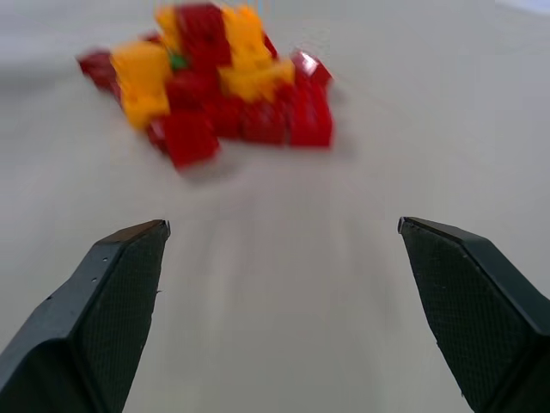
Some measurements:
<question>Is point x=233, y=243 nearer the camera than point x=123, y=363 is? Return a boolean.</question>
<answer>false</answer>
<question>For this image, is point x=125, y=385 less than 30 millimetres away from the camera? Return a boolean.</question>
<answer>false</answer>
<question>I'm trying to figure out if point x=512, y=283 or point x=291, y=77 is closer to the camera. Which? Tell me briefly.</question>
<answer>Point x=512, y=283 is in front.</answer>
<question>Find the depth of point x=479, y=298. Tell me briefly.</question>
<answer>Estimated at 67 millimetres.</answer>
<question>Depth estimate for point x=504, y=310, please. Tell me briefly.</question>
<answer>61 millimetres from the camera.</answer>
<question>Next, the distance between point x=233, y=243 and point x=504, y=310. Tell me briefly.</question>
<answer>My estimate is 152 millimetres.</answer>
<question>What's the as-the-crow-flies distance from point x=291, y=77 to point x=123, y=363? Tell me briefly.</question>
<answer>That's roughly 265 millimetres.</answer>
